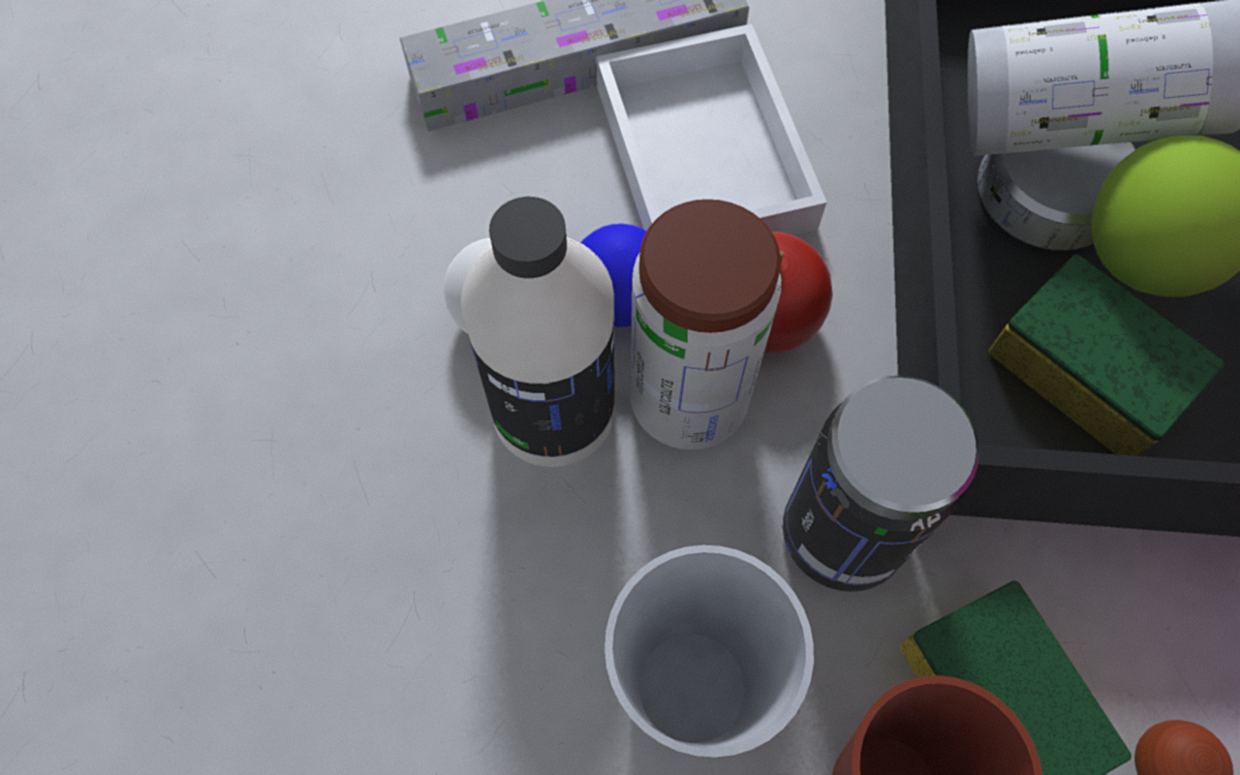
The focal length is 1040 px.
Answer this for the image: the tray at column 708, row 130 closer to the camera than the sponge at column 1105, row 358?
no
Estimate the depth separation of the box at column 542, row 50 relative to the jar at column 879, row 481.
It's 21.5 centimetres farther away.
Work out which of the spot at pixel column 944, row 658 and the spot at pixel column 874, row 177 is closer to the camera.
The spot at pixel column 944, row 658 sits closer.
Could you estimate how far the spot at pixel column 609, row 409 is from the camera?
Around 53.5 centimetres.
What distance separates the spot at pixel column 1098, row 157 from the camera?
59.1 centimetres.
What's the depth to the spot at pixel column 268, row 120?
That's 64.8 centimetres.
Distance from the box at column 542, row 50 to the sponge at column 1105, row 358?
Around 36.4 centimetres, point to point.
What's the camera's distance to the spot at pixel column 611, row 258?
About 54.2 centimetres from the camera.
